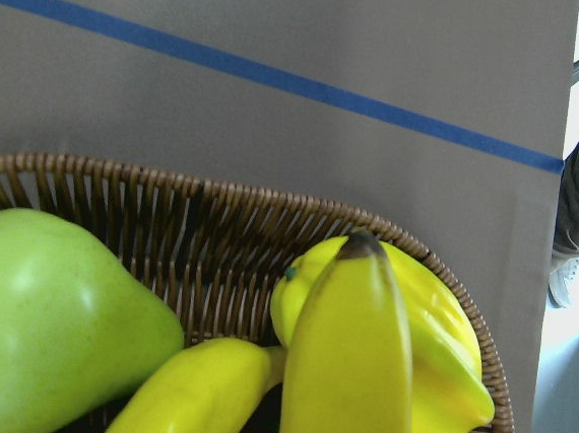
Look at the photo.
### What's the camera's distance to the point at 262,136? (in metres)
0.242 metres

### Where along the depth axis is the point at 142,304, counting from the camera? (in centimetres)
17.6 centimetres

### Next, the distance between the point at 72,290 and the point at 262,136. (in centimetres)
12.6 centimetres

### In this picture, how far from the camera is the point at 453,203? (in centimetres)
27.5 centimetres

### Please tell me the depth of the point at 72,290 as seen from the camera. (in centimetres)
14.9 centimetres

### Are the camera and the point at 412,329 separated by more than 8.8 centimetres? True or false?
true

